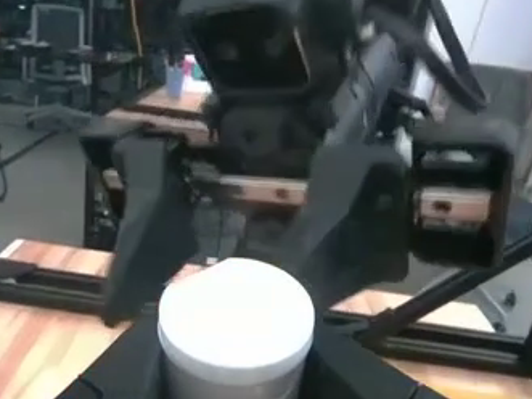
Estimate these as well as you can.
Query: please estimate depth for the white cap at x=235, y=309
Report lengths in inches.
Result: 3.5 inches
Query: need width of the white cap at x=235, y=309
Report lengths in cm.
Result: 2.6 centimeters
